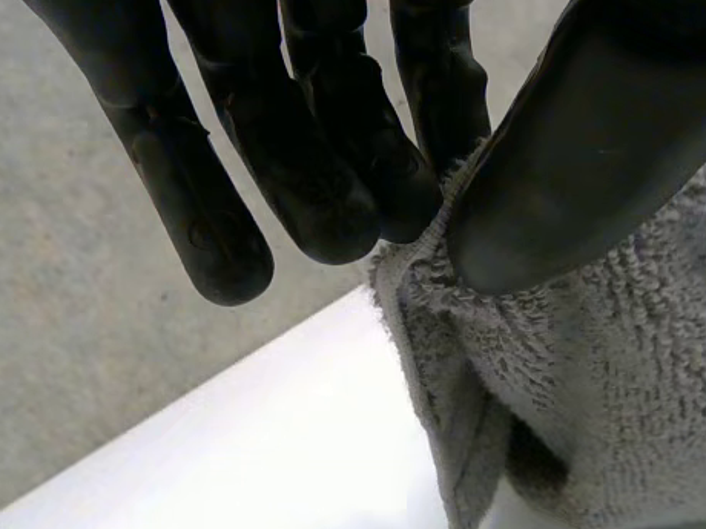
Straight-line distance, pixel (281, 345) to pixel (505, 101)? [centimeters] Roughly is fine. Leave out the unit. 43
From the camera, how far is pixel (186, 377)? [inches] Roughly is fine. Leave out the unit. 25
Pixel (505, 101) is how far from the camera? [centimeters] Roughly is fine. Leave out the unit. 79
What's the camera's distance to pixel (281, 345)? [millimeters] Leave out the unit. 651
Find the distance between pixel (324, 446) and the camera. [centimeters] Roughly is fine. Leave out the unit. 43
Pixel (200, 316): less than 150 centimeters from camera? yes
